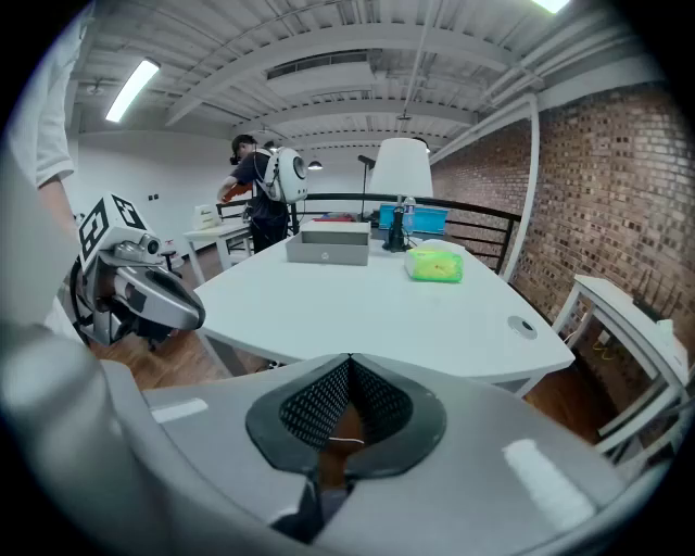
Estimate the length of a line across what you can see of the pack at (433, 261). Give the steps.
Actual span ≈ 7.8 cm
Opposite edges: (432, 282), (434, 249)
Apparent span = √((434 − 432)² + (282 − 249)²) = 33 px
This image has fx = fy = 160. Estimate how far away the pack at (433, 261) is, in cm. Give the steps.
Distance from the camera = focal length × actual span / apparent span = 160 × 7.8 / 33 = 37.8 cm
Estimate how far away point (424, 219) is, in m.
0.902
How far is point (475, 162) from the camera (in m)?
2.654
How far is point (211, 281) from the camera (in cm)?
35.8
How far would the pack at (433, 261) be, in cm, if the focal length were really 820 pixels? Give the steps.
Distance from the camera = focal length × actual span / apparent span = 820 × 7.8 / 33 = 193.8 cm
